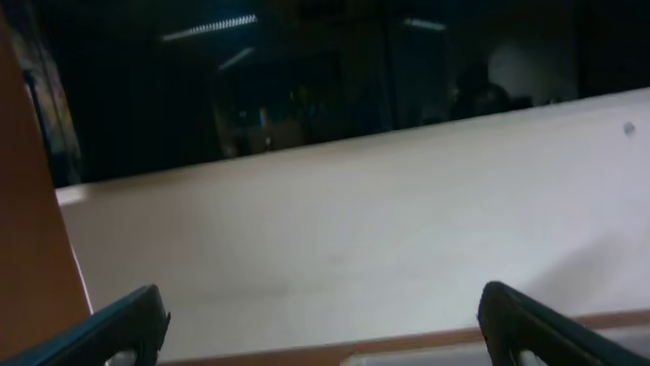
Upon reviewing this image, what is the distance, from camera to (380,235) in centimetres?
61.4

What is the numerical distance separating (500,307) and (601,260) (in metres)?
0.687

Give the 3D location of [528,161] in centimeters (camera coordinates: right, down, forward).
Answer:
(35.4, -4.0, 57.4)

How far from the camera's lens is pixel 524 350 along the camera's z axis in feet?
0.257

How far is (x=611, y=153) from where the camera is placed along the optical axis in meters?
0.562

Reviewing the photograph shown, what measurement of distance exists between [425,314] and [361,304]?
0.406ft

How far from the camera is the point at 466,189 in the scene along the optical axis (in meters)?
0.589

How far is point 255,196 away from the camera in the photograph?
621 millimetres

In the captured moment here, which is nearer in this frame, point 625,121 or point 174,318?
point 625,121

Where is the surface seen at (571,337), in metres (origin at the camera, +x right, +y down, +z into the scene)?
(0.047, 0.030, 0.063)

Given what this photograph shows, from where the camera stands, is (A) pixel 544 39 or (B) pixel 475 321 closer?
(A) pixel 544 39

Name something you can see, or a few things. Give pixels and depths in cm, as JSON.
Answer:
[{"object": "pale wall", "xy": [335, 234], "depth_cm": 62.0}]

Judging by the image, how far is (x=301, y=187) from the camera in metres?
0.611

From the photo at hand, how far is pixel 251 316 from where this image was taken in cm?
65.8

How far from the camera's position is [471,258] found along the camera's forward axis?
0.608m

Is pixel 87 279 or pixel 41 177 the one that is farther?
pixel 87 279

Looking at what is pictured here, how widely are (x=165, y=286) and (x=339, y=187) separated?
40.8 cm

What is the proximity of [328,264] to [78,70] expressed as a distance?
60.6 cm
